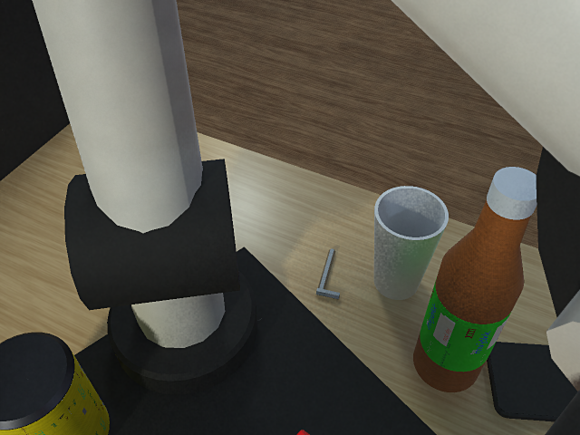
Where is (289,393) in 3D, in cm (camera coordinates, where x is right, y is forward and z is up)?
(0.0, 50.3, -15.6)

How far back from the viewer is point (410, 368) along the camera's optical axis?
0.519 metres

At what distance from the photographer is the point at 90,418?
0.437 metres

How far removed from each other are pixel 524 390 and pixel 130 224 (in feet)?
1.189

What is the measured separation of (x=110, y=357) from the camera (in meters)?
0.529

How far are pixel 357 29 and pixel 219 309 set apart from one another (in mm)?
1810

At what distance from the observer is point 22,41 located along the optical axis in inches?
25.56

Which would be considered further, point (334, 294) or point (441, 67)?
point (441, 67)

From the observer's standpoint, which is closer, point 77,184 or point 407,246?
point 77,184

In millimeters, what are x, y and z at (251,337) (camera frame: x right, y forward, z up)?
(-35, 516, -109)

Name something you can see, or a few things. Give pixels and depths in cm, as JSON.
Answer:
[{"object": "cup", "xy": [403, 252], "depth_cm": 50.0}]

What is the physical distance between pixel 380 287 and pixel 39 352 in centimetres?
31.5

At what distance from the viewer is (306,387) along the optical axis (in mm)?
507

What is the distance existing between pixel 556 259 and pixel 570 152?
40 millimetres

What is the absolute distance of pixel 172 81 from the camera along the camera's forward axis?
0.345 m

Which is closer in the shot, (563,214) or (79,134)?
(563,214)

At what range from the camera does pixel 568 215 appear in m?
0.161

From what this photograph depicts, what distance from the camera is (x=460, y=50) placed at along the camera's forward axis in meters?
0.153
